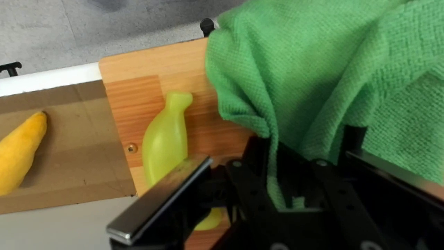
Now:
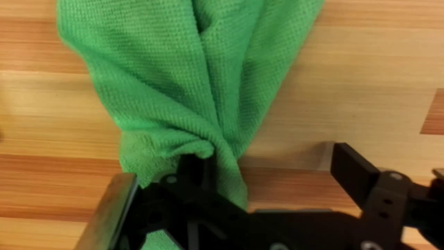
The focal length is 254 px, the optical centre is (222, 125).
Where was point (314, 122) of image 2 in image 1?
out of view
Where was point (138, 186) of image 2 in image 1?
on the gripper
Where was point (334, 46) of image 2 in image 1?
out of view
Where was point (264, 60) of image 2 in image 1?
out of view
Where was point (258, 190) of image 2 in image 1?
out of view
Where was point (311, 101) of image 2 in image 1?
out of view
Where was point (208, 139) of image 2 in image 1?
moved
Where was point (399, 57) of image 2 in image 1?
out of view
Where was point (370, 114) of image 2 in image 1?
out of view
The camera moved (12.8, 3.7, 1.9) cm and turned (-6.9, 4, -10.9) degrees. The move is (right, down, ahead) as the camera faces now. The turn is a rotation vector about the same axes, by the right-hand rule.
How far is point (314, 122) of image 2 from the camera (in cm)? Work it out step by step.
Match in image 1: out of view, so can't triangulate
Estimated depth: about 16.0 cm
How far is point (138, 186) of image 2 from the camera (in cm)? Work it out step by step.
Match in image 1: it moves with the camera, so can't triangulate
Estimated depth: about 11.0 cm
